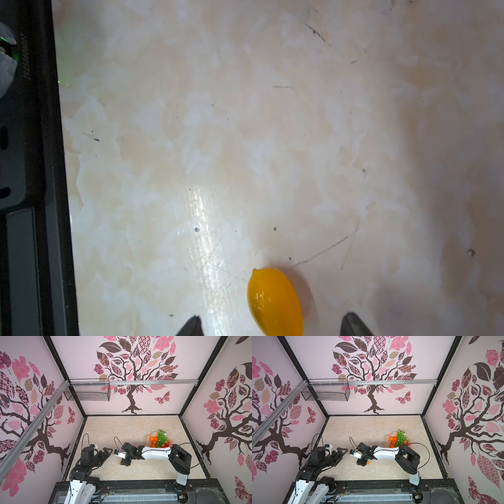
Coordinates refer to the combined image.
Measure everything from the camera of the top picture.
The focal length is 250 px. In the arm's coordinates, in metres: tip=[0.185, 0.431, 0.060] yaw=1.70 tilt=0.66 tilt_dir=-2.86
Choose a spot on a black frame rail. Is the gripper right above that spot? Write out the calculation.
Black frame rail: at (20, 243)
Where the gripper would land: (279, 315)
Gap right in the picture ≈ -0.175 m
Gap up in the picture ≈ 0.028 m
Picture right, in the arm's axes = (cos(yaw), sin(yaw)) = (cos(1.70), sin(1.70)) = (-0.129, 0.992)
Picture up, in the arm's axes = (-sin(yaw), cos(yaw)) = (-0.992, -0.129)
Move = gap right * picture right + gap up * picture up = -0.175 * (-0.129, 0.992) + 0.028 * (-0.992, -0.129) = (-0.005, -0.177) m
Goal = tip + move = (0.185, 0.431) + (-0.005, -0.177) = (0.180, 0.254) m
Distance to move = sqrt((-0.005)^2 + (-0.177)^2) = 0.177 m
Lined up (within 0.02 m)? 0.177 >= 0.02, so no
